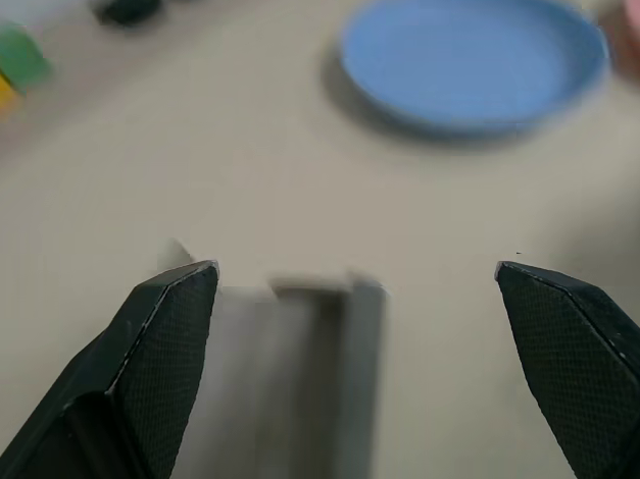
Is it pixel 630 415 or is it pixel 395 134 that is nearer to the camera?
pixel 630 415

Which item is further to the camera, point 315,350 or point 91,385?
point 315,350

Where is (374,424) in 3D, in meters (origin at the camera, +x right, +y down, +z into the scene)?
(0.023, 0.079, 0.171)

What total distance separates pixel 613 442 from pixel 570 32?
33.5 centimetres

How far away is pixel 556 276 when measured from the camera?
0.083m

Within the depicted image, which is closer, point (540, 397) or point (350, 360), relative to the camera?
point (540, 397)

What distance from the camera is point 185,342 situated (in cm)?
8.0

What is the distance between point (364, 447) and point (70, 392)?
138 mm

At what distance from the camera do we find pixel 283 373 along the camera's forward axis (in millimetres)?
187

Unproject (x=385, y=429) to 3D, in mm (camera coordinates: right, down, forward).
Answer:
(27, 80, 168)

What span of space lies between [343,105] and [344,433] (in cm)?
22.3

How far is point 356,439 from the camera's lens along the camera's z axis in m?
0.168

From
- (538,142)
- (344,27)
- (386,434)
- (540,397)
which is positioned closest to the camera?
(540,397)

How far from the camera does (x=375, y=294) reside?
0.676 feet

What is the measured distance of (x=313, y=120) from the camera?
29.4 cm

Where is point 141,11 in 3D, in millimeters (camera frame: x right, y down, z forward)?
(-195, -250, 436)

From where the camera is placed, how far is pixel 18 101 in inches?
14.56

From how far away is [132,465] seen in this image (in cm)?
6.1

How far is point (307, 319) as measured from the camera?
20.2cm

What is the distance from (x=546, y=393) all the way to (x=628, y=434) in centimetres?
2.2

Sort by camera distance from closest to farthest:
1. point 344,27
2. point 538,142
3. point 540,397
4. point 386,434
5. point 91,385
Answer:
point 91,385 → point 540,397 → point 386,434 → point 538,142 → point 344,27

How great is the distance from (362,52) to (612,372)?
0.309 meters
